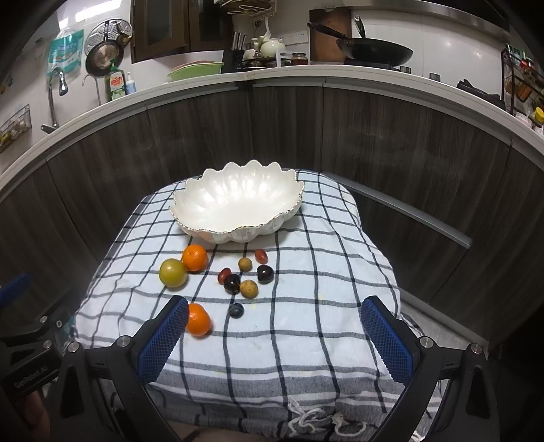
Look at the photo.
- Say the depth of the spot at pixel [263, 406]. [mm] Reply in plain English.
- The depth of the spot at pixel [263, 406] is 187 millimetres.
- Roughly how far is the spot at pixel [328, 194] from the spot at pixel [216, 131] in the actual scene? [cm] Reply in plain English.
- Measured point to point, the spot at pixel [328, 194] and the spot at pixel [216, 131] are 56.1 centimetres apart.
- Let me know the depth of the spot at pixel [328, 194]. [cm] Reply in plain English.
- The camera is separated from the spot at pixel [328, 194] by 50.6 centimetres.
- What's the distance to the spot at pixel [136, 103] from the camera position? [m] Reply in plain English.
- Measured from the camera, the spot at pixel [136, 103] is 0.471 metres away.
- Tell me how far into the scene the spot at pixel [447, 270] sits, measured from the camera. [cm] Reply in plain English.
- The distance between the lens and the spot at pixel [447, 270] is 52.2 centimetres.
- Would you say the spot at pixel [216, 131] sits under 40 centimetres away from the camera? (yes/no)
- No.
